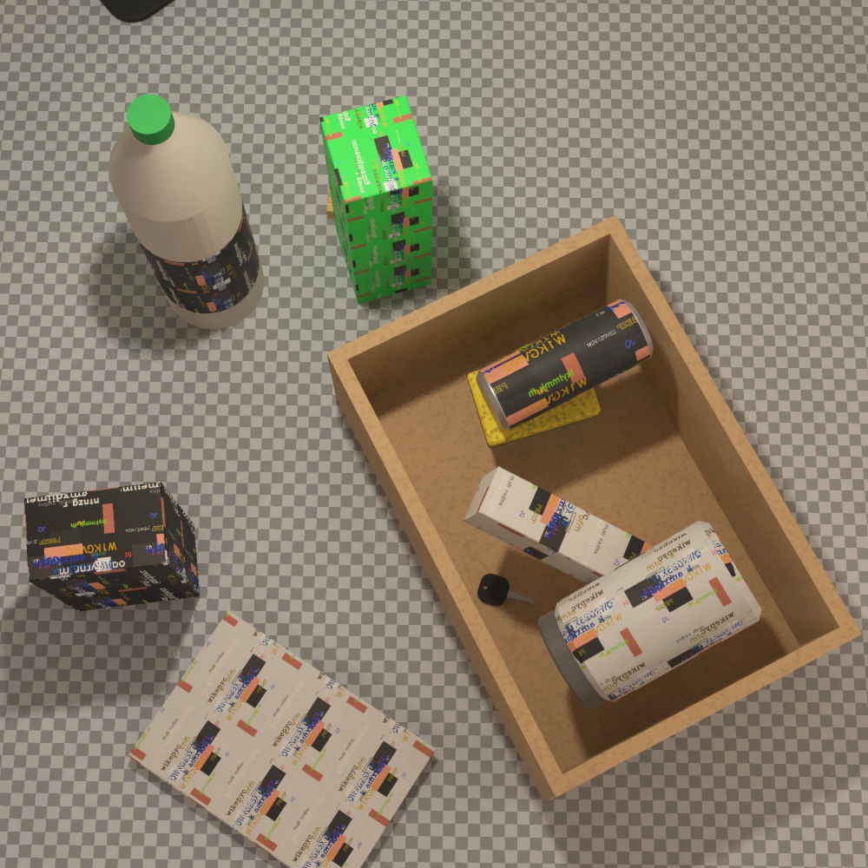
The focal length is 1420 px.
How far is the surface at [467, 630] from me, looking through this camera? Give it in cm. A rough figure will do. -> Roughly 108 cm.
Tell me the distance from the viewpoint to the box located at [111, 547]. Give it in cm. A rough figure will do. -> Roughly 103 cm.
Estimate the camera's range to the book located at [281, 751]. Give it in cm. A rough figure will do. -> Roughly 114 cm.
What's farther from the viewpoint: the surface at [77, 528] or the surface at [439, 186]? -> The surface at [439, 186].
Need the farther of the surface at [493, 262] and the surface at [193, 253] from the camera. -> The surface at [493, 262].
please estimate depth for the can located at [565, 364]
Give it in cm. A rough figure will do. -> Roughly 109 cm.
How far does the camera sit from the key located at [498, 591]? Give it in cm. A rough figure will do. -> Roughly 118 cm.
